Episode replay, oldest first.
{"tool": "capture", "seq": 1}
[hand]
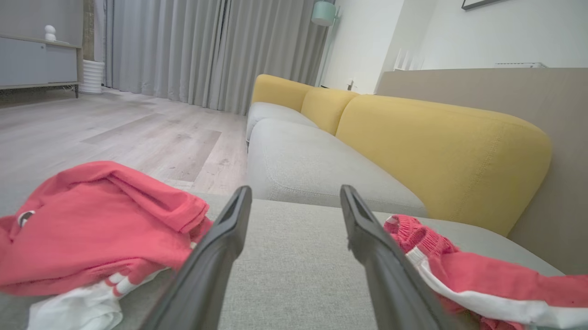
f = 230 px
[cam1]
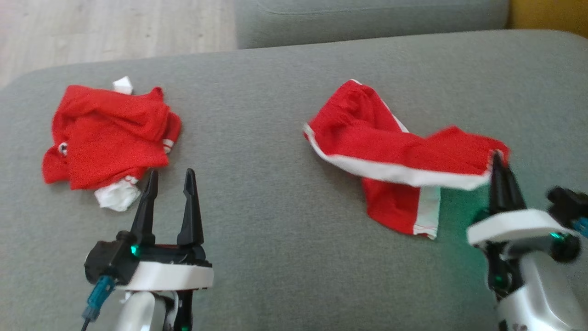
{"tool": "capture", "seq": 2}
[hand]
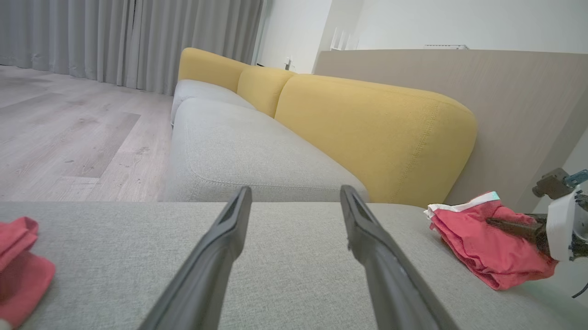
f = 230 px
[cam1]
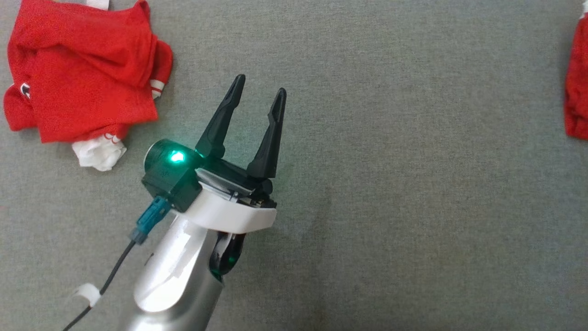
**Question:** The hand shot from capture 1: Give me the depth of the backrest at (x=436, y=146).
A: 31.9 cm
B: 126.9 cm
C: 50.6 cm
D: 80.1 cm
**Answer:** D: 80.1 cm

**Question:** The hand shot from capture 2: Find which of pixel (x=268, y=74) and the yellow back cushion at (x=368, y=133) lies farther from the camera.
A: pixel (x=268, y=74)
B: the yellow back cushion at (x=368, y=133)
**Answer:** A: pixel (x=268, y=74)

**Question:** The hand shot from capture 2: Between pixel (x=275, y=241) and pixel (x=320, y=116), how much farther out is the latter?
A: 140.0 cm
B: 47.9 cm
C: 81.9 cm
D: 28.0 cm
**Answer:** C: 81.9 cm

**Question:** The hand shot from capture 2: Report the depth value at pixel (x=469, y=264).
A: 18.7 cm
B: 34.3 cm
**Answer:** B: 34.3 cm

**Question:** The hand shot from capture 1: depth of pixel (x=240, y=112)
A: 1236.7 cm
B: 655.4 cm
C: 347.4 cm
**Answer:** C: 347.4 cm

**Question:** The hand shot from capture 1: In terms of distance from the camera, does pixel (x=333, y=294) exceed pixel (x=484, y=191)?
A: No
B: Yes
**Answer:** A: No

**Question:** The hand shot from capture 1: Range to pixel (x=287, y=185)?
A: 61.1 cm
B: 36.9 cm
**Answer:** A: 61.1 cm

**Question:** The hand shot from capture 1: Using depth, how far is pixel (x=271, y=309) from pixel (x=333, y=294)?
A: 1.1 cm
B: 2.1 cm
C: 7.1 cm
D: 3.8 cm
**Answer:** C: 7.1 cm

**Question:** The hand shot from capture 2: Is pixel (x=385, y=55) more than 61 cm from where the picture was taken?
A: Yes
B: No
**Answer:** A: Yes

